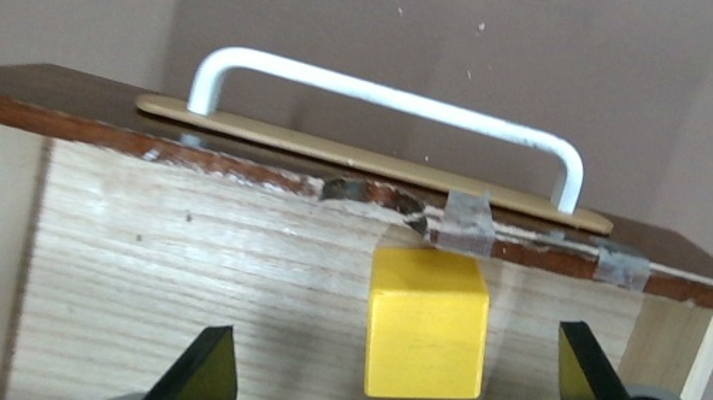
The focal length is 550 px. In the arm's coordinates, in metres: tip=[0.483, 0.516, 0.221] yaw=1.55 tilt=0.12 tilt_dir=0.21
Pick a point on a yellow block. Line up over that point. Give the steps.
Yellow block: pixel (428, 301)
Going straight down, the gripper lands at: (406, 145)
Gap right in the picture ≈ 0.010 m
Gap up in the picture ≈ -0.021 m
Picture right, in the arm's axes = (cos(yaw), sin(yaw)) = (cos(1.55), sin(1.55)) = (0.021, 1.000)
Picture up, in the arm's axes = (-sin(yaw), cos(yaw)) = (-1.000, 0.021)
Move = gap right × picture right + gap up × picture up = 0.010 × (0.021, 1.000) + (-0.021) × (-1.000, 0.021) = (0.021, 0.010) m
Goal = tip + move = (0.483, 0.516) + (0.021, 0.010) = (0.504, 0.526) m
Length of the move = √(0.021² + 0.010²) = 0.023 m
Lined up to begin with (within 0.02 m)? 0.023 ≥ 0.02, so no
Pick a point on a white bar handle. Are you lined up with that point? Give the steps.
White bar handle: pixel (221, 61)
Going straight down, the gripper lands at: (406, 145)
Gap right in the picture ≈ -0.070 m
Gap up in the picture ≈ 0.076 m
Picture right, in the arm's axes = (cos(yaw), sin(yaw)) = (cos(1.55), sin(1.55)) = (0.021, 1.000)
Picture up, in the arm's axes = (-sin(yaw), cos(yaw)) = (-1.000, 0.021)
Move = gap right × picture right + gap up × picture up = -0.070 × (0.021, 1.000) + 0.076 × (-1.000, 0.021) = (-0.077, -0.068) m
Goal = tip + move = (0.483, 0.516) + (-0.077, -0.068) = (0.406, 0.448) m
Length of the move = √((-0.077)² + (-0.068)²) = 0.103 m
Lined up (within 0.02 m)? 0.103 ≥ 0.02, so no
